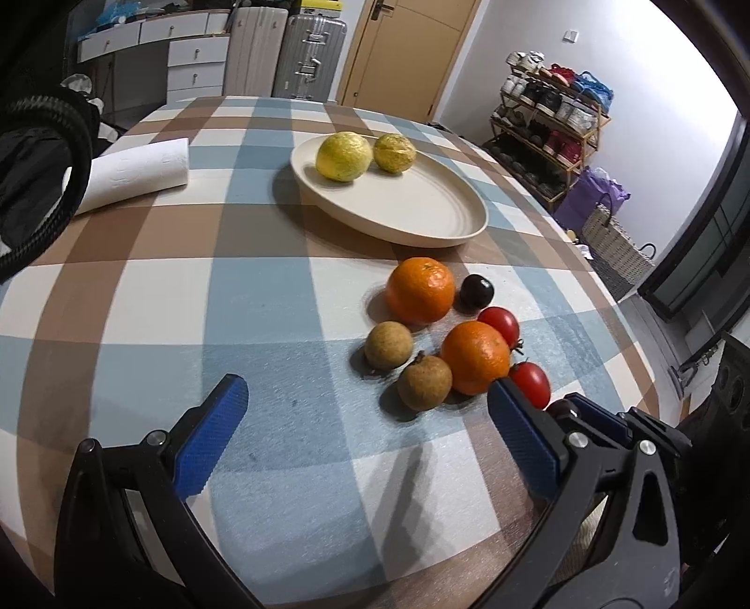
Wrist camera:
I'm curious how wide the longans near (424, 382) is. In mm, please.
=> Approximately 28 millimeters.
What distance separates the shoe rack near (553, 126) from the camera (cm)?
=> Approximately 121.4 centimeters.
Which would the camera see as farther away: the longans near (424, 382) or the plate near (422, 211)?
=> The plate.
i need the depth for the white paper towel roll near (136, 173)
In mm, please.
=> Approximately 163 millimeters.
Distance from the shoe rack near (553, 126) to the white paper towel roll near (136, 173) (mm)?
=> Approximately 1873 millimeters.
